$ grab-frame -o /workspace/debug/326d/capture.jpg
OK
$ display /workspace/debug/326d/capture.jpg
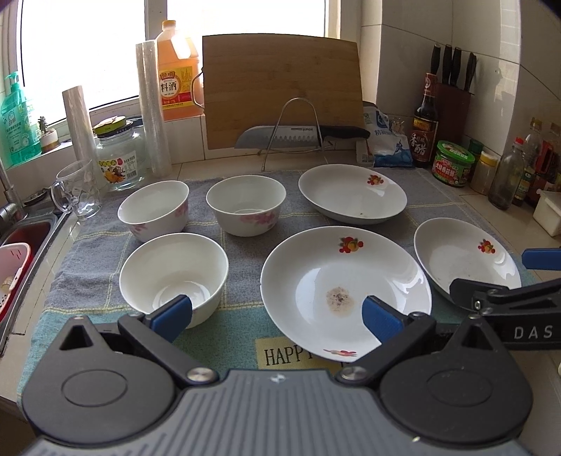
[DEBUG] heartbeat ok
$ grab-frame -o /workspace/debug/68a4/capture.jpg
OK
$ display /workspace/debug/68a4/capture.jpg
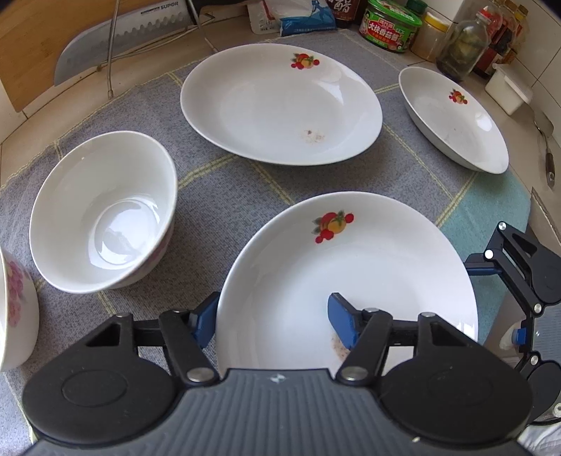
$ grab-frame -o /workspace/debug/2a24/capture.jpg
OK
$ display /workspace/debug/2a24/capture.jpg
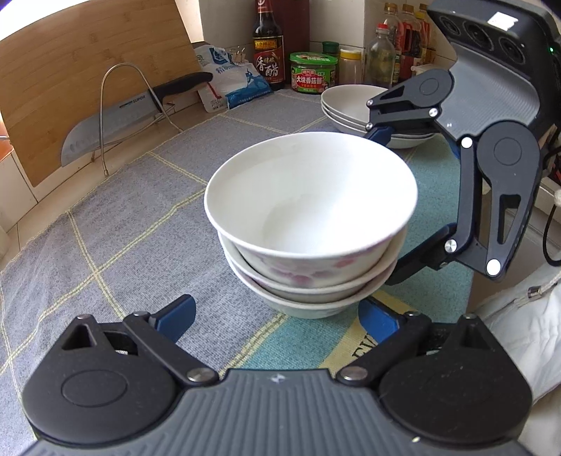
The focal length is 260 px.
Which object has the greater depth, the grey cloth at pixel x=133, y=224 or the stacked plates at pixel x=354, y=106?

the stacked plates

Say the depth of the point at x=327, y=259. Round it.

around 9 centimeters

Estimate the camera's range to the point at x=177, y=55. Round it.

around 35 centimeters

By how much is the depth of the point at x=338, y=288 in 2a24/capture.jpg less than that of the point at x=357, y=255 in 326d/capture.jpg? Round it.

20 centimeters

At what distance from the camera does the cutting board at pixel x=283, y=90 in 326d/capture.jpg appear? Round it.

around 47 centimeters

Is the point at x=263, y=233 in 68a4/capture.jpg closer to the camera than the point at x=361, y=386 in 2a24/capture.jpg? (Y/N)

N

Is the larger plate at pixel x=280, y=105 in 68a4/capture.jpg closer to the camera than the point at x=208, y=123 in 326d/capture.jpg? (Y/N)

Y

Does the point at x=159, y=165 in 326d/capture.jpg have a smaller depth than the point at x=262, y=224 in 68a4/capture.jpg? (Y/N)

N

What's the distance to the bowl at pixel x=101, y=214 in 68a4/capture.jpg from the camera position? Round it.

around 17 centimeters

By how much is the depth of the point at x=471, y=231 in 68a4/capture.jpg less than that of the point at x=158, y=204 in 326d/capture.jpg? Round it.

16 centimeters

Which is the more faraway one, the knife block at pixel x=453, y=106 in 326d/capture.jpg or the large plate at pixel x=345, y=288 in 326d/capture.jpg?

the knife block

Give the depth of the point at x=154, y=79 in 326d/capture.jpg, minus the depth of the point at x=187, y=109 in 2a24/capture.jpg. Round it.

-8 centimeters

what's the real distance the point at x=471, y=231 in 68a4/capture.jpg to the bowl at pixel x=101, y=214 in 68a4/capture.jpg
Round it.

around 33 centimeters

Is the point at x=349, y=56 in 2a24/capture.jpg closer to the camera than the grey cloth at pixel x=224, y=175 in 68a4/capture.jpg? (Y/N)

N

